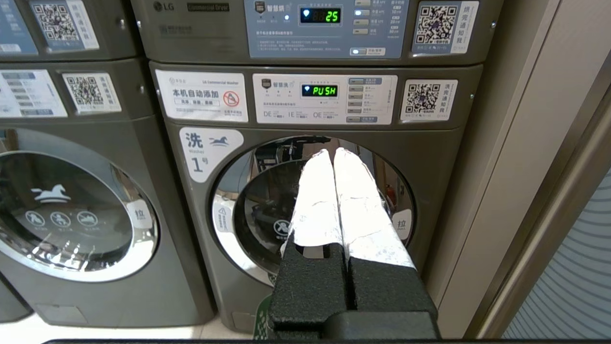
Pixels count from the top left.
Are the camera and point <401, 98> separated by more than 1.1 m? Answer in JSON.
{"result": false}
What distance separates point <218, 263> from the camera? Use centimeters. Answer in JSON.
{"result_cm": 93.5}
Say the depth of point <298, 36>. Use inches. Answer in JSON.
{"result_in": 21.6}
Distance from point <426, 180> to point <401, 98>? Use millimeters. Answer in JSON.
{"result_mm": 229}
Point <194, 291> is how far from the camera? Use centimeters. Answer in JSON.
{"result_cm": 105.7}
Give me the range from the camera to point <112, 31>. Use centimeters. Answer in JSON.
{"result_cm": 60.1}
